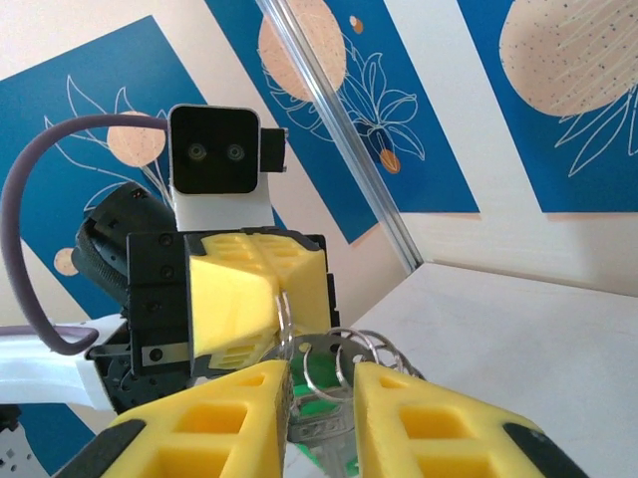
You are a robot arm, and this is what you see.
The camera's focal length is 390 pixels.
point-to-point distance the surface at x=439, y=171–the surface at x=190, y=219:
643mm
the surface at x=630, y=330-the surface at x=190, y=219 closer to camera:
the surface at x=190, y=219
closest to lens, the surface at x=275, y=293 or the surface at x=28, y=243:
the surface at x=275, y=293
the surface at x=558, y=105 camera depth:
491mm
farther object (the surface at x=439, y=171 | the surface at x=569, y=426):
the surface at x=439, y=171
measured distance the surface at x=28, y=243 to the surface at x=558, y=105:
852mm
